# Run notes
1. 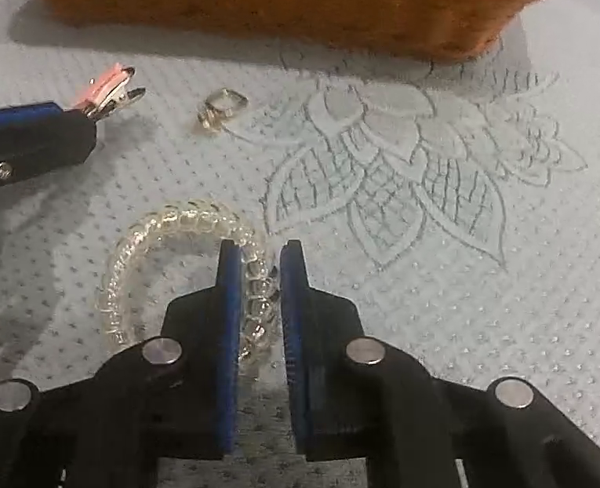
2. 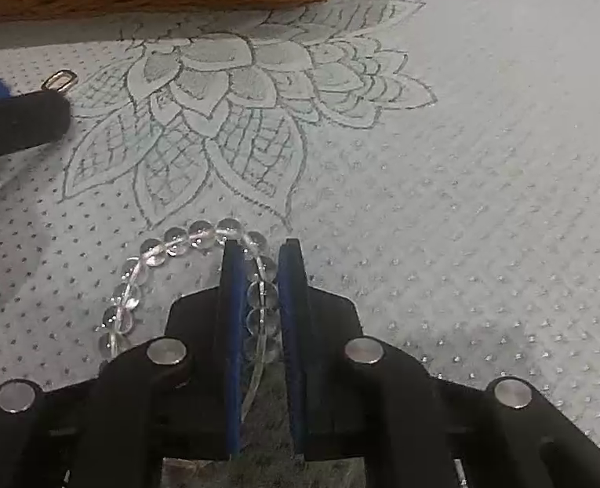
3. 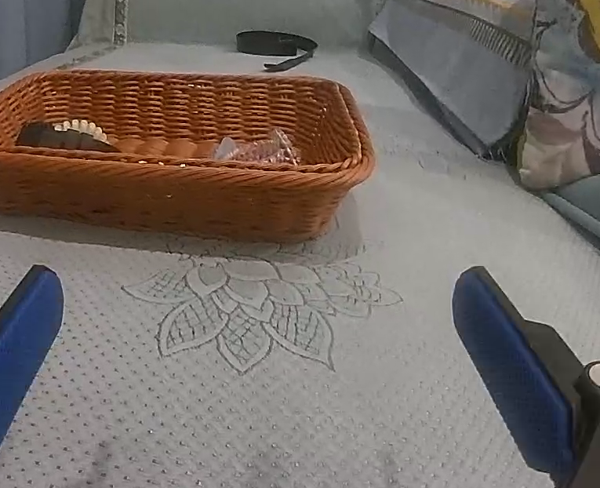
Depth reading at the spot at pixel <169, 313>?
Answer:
It's about 24.1cm away.
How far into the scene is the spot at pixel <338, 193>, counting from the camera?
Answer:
27.8cm or so.
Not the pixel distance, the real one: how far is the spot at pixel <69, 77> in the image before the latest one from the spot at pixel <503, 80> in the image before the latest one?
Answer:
roughly 17.9cm
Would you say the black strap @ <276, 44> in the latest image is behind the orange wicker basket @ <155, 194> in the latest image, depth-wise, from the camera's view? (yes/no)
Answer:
Yes
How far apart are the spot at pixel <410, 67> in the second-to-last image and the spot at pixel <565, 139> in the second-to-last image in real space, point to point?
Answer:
Roughly 6.5cm in a straight line.
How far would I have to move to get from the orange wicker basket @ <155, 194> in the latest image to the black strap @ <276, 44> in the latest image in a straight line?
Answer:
Close to 83.1cm.
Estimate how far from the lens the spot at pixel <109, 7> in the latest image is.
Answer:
Around 103.6cm.
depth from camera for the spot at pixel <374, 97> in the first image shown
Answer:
About 19.2cm from the camera.
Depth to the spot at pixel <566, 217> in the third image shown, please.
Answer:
The spot at pixel <566, 217> in the third image shown sits about 40.0cm away.
